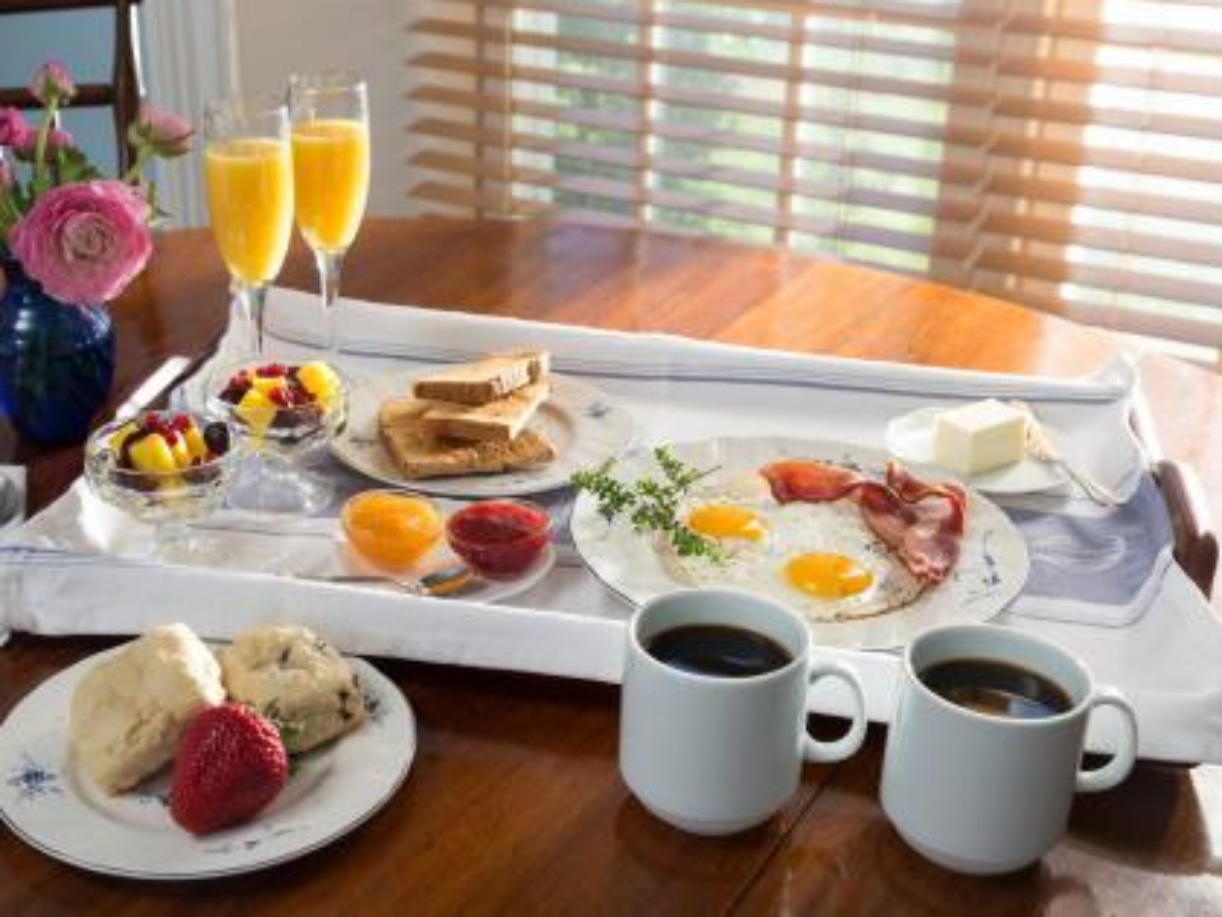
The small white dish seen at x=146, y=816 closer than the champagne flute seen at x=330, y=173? yes
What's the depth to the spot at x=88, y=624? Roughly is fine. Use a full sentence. Along the camera's viewing axis, the spot at x=88, y=624 is 1.3 m out.
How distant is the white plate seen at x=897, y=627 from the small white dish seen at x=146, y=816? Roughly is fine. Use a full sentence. The vector from the small white dish seen at x=146, y=816 to the white plate seen at x=897, y=627 has a length of 0.4 m.
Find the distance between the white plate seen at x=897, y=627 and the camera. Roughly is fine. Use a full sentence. In camera coordinates, the white plate seen at x=897, y=627 has a depth of 1.3 m.
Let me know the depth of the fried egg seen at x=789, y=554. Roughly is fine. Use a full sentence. The camera sees the fried egg seen at x=789, y=554 at a depth of 1.4 m.
